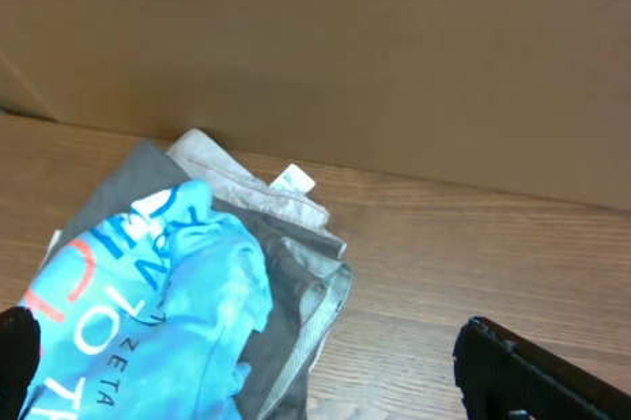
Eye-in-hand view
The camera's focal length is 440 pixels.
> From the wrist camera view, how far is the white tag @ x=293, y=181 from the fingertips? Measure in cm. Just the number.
43.0
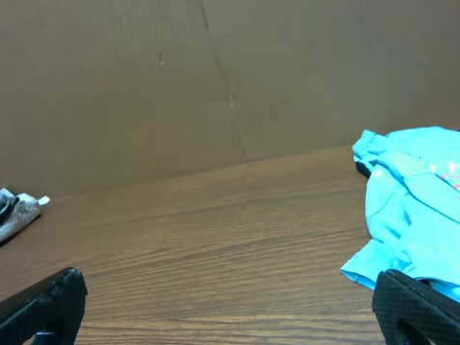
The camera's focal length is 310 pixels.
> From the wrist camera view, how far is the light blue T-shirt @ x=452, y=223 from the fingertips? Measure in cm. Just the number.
28.9
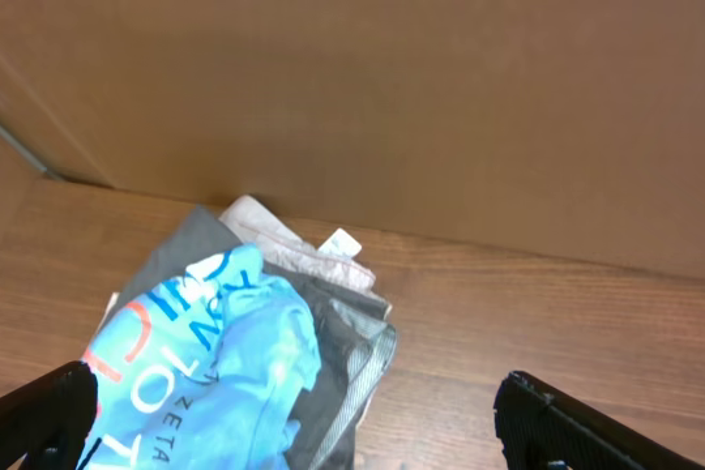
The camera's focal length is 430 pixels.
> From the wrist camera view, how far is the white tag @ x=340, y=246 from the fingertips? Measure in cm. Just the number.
43.0
